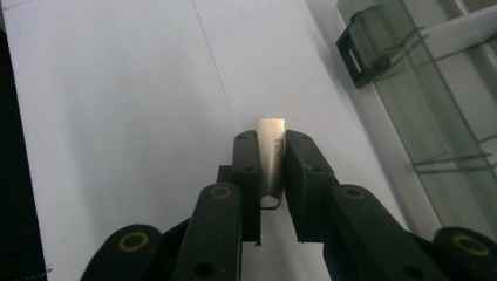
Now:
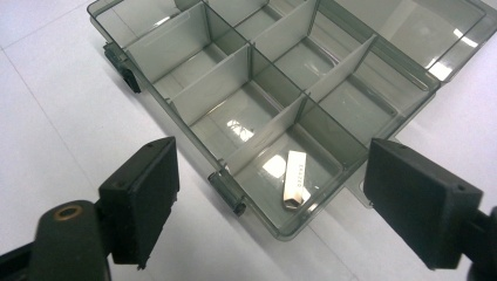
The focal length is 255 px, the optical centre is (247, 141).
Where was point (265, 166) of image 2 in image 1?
out of view
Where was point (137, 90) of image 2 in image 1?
[361, 85]
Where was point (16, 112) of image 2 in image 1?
[180, 54]
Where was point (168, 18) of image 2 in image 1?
out of view
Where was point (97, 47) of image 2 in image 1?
out of view
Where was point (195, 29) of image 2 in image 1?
out of view
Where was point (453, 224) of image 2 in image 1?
on the gripper
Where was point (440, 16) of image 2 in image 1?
out of view
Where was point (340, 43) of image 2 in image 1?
out of view
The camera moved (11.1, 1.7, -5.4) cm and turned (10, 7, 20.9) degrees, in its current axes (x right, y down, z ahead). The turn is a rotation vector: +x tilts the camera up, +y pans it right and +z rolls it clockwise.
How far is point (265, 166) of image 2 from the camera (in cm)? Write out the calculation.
In image 1: out of view, so can't triangulate
Depth ≈ 17.1 cm
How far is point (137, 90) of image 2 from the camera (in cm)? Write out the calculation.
In image 1: (361, 85)
Lens distortion: small
Without the rotation = (361, 85) rotated by (-10, -7, -20.9) degrees = (306, 102)
Disparity in x = 306 - 137 = 169 px
Pixels from centre = 306 - 247 = 59 px
Depth = (focal length × move right - pixels from centre × move ahead) / disparity = (255 × 11.1 - 59 × (-5.4)) / 169 = (2830.5 - (-318.6)) / 169 = 3149.1 / 169 = 18.6 cm
